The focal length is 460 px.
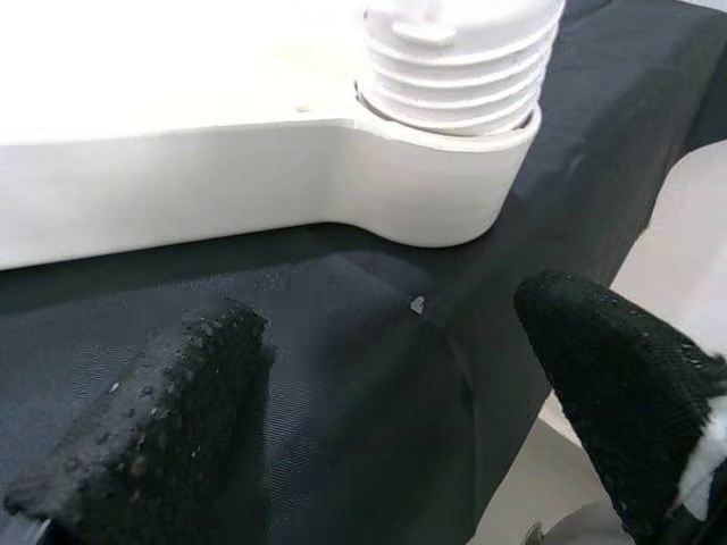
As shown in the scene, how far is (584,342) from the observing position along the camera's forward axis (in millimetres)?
80

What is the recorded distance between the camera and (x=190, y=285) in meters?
0.123

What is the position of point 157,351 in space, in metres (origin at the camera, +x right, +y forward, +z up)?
(-0.032, 0.070, -0.012)

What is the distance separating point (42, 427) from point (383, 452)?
0.236 feet

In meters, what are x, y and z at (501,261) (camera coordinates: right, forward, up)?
(0.044, 0.149, 0.003)

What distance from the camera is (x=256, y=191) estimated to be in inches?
4.78

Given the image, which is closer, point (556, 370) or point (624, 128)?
point (556, 370)

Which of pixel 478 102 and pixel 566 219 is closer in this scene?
pixel 478 102

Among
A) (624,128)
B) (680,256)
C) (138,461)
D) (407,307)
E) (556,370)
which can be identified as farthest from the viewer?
(680,256)

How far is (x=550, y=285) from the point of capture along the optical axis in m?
0.095

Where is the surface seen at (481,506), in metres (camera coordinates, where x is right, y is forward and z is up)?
(0.036, 0.144, -0.074)

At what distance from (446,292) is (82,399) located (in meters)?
0.093

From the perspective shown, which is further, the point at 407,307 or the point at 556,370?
the point at 407,307

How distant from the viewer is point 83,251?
0.115 m

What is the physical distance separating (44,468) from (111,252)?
0.076m

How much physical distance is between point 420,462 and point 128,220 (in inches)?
3.75

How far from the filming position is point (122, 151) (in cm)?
10.4

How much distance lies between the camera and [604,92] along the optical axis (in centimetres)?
23.6

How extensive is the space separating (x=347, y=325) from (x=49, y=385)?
0.067m

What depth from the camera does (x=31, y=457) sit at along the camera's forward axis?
8.8cm

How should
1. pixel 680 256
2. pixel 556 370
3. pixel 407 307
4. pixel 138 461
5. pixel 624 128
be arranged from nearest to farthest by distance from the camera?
pixel 138 461 < pixel 556 370 < pixel 407 307 < pixel 624 128 < pixel 680 256

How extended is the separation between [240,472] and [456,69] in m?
0.097

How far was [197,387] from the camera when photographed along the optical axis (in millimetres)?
69
